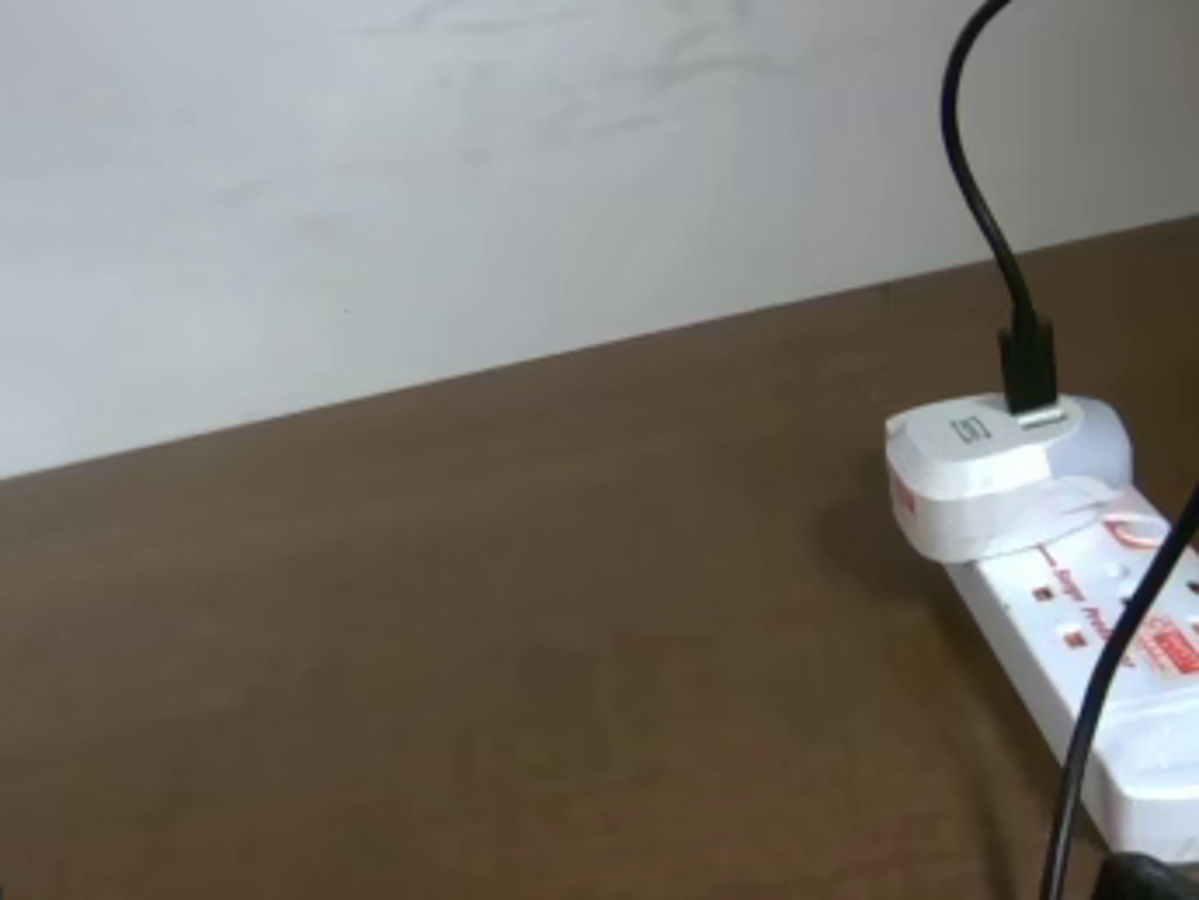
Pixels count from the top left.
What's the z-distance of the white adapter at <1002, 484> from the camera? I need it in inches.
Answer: 13.6
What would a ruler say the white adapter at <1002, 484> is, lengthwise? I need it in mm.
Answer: 74
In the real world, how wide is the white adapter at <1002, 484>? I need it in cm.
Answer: 5.1
